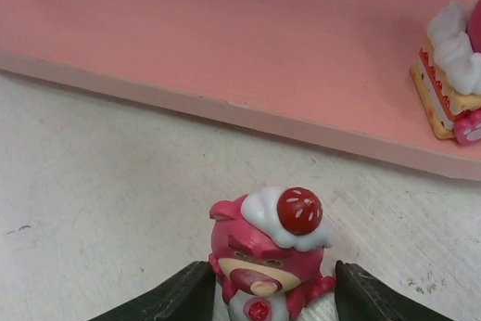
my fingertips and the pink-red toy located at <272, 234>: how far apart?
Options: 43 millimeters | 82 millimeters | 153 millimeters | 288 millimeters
43 millimeters
